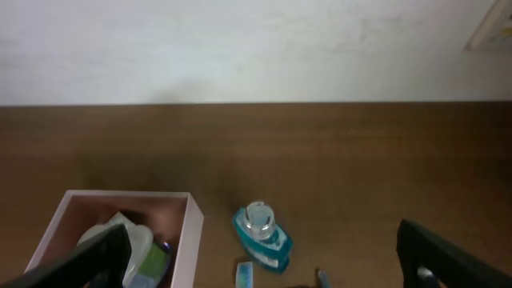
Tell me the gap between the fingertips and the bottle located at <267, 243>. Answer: Approx. 20.4 cm
